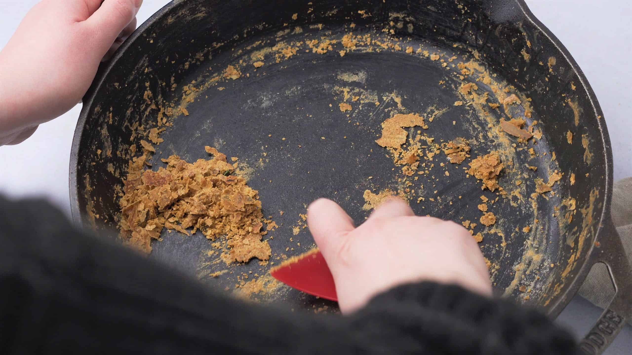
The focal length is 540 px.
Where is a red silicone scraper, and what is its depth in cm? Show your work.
Pixel: (307, 275)
Edges: (280, 264), (335, 285)
Size in pixels = √((335 - 280)² + (285 - 264)²) = 59 px
Real size ≈ 3.2 cm
Distance = focal length × real size / size in pixels = 540 × 3.2 / 59 = 29.3 cm
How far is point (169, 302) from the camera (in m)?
0.168
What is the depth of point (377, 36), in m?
0.392
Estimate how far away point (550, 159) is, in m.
0.345
